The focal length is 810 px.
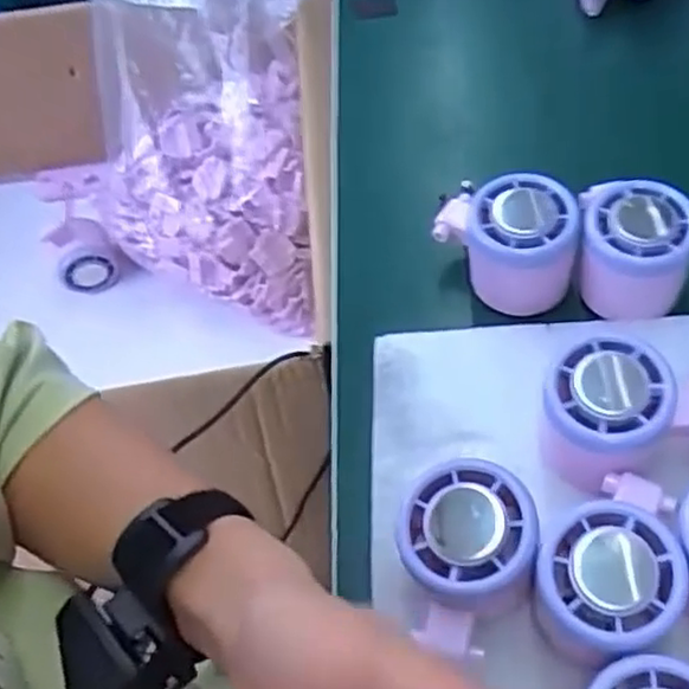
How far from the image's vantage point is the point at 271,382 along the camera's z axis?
553mm

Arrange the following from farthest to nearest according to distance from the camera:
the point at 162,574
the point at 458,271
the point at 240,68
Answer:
the point at 240,68 > the point at 458,271 > the point at 162,574

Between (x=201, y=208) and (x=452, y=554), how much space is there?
49.7cm

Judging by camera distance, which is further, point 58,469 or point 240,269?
point 240,269

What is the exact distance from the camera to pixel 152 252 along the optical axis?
29.79 inches

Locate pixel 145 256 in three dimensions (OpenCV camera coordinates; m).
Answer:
(-0.177, -0.081, 0.770)

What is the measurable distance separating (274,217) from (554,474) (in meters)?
0.42

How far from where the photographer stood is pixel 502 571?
30.4 centimetres

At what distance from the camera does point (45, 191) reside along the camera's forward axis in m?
0.91

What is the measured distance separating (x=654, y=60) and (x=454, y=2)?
156 millimetres

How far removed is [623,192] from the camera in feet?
1.30

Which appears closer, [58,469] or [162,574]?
[162,574]

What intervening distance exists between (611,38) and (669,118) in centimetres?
7.3

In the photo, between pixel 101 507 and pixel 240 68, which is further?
pixel 240 68

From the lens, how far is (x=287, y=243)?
73.8 cm

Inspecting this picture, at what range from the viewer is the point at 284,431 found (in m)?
0.57

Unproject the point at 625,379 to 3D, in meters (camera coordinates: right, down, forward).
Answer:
(0.122, 0.015, 0.339)

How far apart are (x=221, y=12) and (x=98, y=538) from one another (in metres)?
0.52

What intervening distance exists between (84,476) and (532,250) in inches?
9.03

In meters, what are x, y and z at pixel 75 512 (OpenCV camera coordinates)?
(-0.115, 0.073, 0.373)

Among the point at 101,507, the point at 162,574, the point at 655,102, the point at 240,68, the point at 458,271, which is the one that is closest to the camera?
the point at 162,574

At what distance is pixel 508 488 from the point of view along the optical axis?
0.32 metres

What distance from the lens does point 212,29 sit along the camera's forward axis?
695mm
